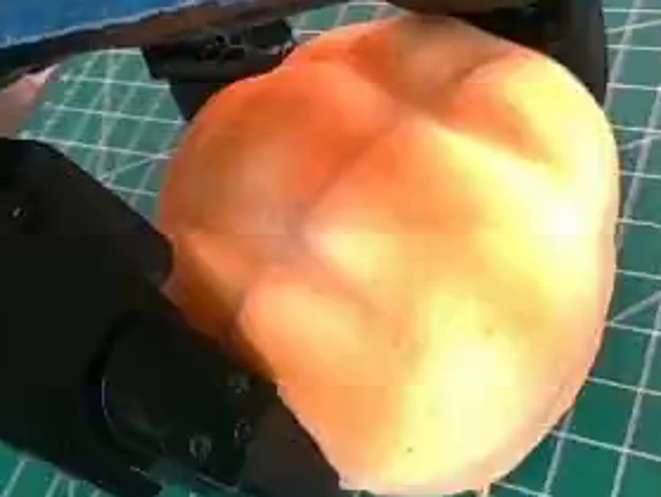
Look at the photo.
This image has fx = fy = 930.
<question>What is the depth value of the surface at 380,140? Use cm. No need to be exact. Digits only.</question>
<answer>12</answer>
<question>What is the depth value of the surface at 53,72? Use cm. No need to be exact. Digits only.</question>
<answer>25</answer>
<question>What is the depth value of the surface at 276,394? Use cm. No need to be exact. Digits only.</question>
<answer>12</answer>
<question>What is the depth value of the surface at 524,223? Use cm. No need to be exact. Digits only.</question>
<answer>12</answer>
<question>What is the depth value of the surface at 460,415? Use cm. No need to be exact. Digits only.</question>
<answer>11</answer>
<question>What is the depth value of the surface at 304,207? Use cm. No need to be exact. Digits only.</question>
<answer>12</answer>
